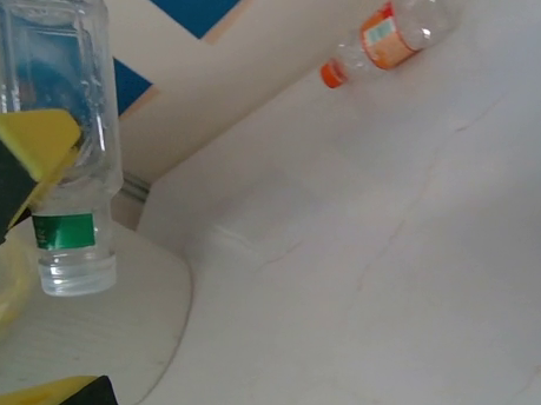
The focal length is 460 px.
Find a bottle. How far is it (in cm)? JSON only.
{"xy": [417, 18], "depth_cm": 44.0}
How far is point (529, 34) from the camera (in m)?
0.39
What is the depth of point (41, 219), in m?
0.24
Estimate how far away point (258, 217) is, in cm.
56.6
